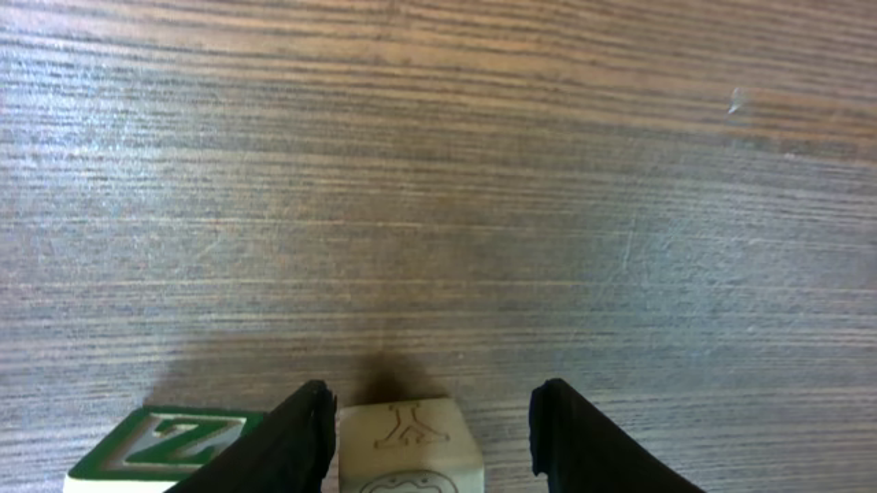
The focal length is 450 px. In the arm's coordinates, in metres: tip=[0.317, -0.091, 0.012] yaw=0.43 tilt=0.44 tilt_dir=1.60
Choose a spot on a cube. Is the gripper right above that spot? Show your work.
Cube: pixel (409, 452)
Going straight down, the gripper lands at: (419, 367)
Offset right in the picture ≈ -0.005 m
Offset up in the picture ≈ -0.010 m
Picture right, in the arm's axes = (cos(yaw), sin(yaw)) = (cos(0.43), sin(0.43)) = (0.909, 0.417)
Picture up, in the arm's axes = (-sin(yaw), cos(yaw)) = (-0.417, 0.909)
Move = offset right × picture right + offset up × picture up = -0.005 × (0.909, 0.417) + (-0.010) × (-0.417, 0.909) = (0.000, -0.011) m
Target = tip + move = (0.317, -0.091) + (0.000, -0.011) = (0.317, -0.102) m
Distance to move = √(0.000² + (-0.011)²) = 0.011 m
Lined up (within 0.02 m)? 0.011 < 0.02, so yes
